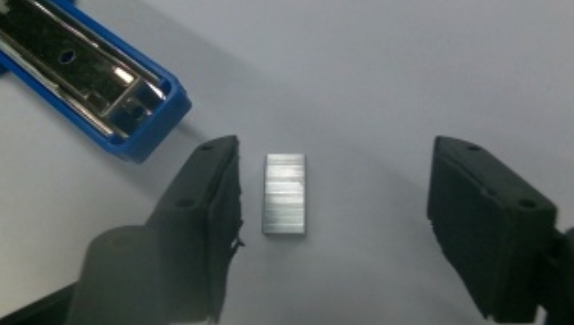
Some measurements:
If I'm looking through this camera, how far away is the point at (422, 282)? 119 millimeters.
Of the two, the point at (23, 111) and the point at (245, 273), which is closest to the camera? The point at (245, 273).
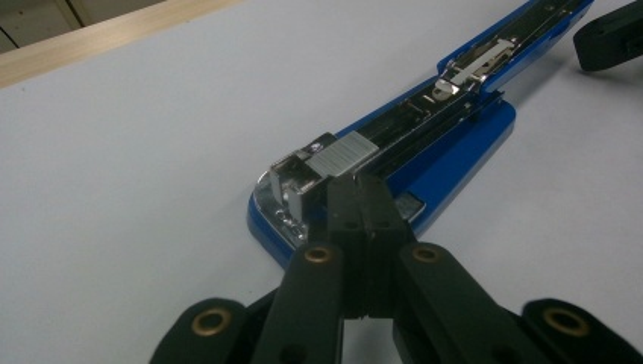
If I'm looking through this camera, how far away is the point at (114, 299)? 114 millimeters.
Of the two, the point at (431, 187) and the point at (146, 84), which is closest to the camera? The point at (431, 187).
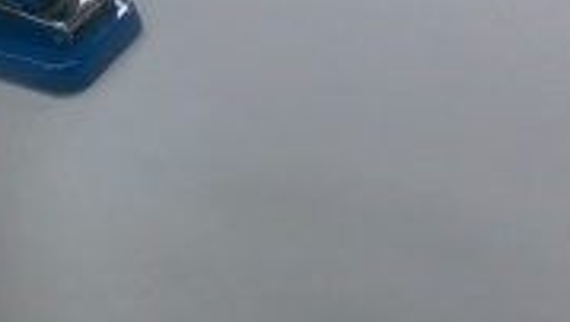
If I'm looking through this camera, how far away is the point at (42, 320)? 168 millimeters.
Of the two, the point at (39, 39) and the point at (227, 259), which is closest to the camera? The point at (227, 259).
